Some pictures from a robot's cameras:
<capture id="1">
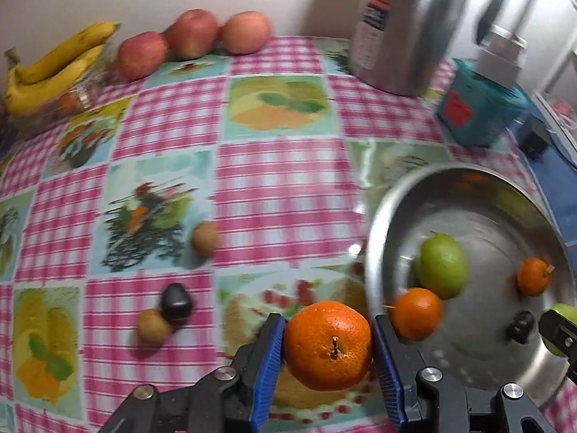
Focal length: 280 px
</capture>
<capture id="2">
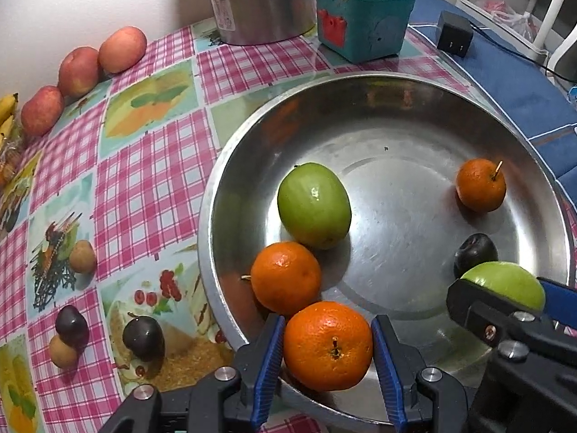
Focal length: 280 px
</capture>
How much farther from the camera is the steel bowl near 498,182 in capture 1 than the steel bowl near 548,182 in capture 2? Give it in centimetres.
8.4
